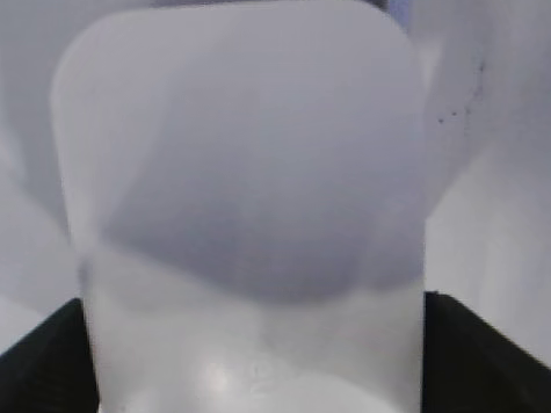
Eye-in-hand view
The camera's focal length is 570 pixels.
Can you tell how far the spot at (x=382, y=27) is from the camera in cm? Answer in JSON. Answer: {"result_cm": 9.5}
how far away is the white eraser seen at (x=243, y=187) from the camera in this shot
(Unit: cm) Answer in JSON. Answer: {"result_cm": 9.8}
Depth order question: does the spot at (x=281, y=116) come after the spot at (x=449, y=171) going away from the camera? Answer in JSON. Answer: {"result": false}
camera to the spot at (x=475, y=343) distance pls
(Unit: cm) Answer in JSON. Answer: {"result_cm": 9.5}
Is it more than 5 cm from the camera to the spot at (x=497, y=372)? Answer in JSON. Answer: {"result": true}
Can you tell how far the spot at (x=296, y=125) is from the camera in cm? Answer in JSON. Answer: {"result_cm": 9.6}
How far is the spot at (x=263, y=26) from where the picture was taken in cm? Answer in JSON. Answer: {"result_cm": 9.4}
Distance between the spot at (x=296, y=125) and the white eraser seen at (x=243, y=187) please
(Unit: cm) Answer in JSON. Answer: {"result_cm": 1.4}
